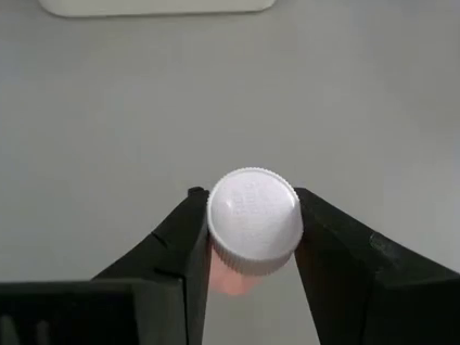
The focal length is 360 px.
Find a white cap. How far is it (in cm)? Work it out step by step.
Position in the image: (254, 220)
Endpoints: (246, 168), (264, 274)
Size in the image = √((264 − 246)² + (274 − 168)²) = 108 px
Physical size ≈ 2.8 cm
Distance from the camera = focal length × physical size / size in the image = 360 × 2.8 / 108 = 9.3 cm
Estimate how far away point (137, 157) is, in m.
0.190
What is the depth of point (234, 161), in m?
0.196
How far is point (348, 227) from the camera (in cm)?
7.8
